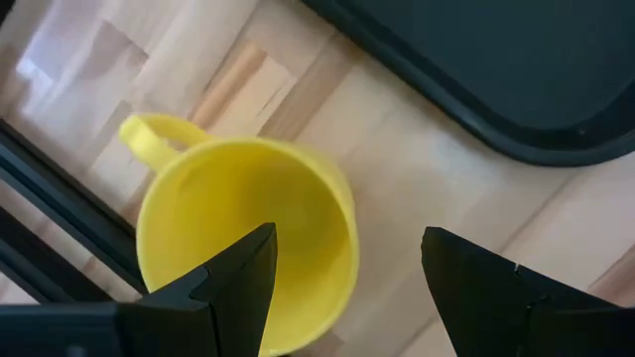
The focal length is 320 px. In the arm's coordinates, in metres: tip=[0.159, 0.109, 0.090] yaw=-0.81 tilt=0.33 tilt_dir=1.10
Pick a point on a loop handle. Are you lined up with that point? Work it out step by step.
Loop handle: pixel (145, 143)
Spot straight below the gripper: (354, 204)
Offset right in the picture: about -0.106 m
Offset up in the picture: about 0.037 m
Picture right, in the arm's axes = (cos(yaw), sin(yaw)) = (cos(-0.81), sin(-0.81)) = (0.689, -0.724)
Picture up, in the arm's axes = (-sin(yaw), cos(yaw)) = (0.724, 0.689)
Move = offset right * picture right + offset up * picture up = -0.106 * (0.689, -0.724) + 0.037 * (0.724, 0.689) = (-0.046, 0.102) m
New position = tip + move = (0.159, 0.109) + (-0.046, 0.102) = (0.113, 0.211) m
Length of the move = sqrt((-0.046)^2 + 0.102^2) = 0.112 m
Lined up (within 0.02 m)? 0.112 >= 0.02, so no
